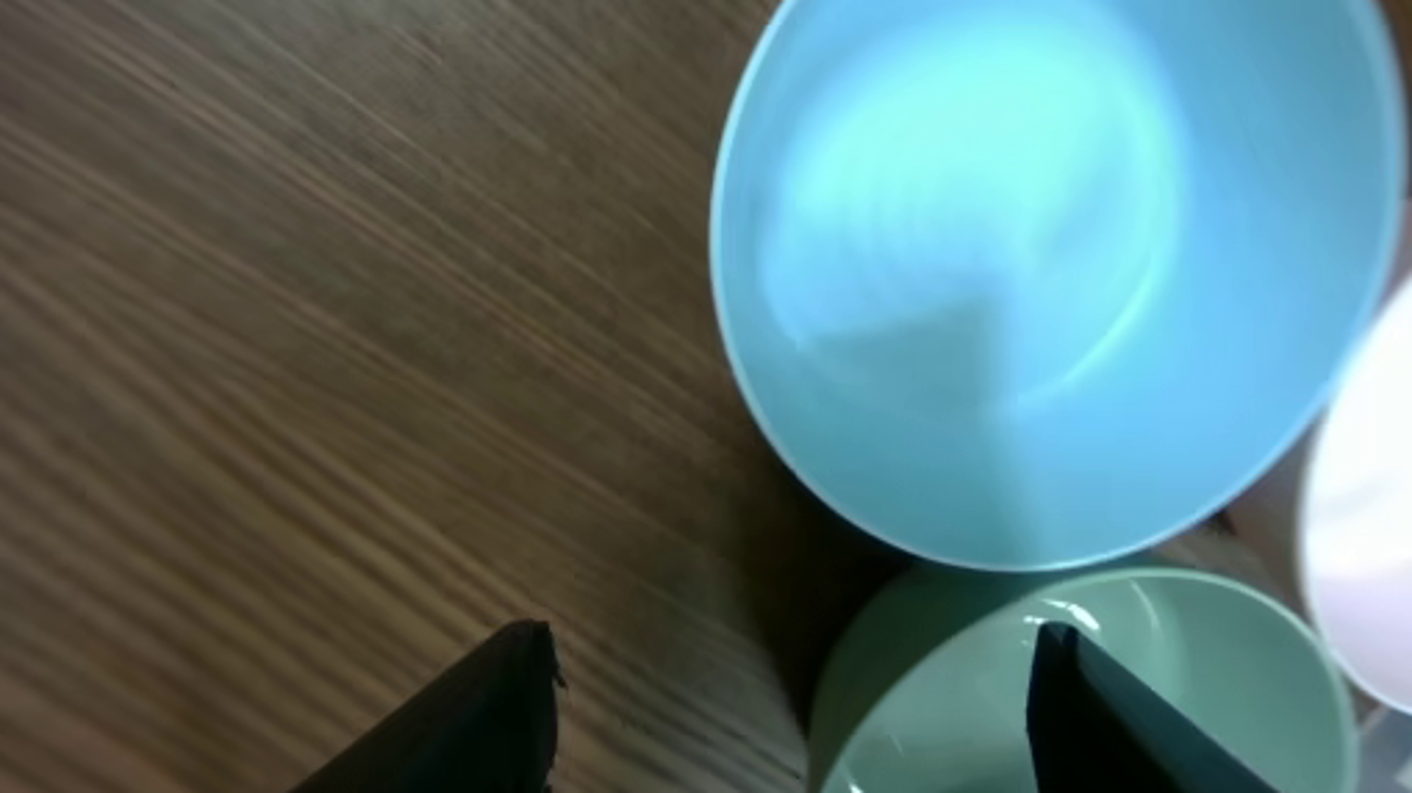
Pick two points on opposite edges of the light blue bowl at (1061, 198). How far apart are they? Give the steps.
Physical span: about 12.0 cm
Edge pixels: (711, 209), (1402, 209)
Apparent span = 1402 - 711 = 691 px
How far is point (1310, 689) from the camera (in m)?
0.183
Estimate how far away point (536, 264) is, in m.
0.176
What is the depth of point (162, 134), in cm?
15.8
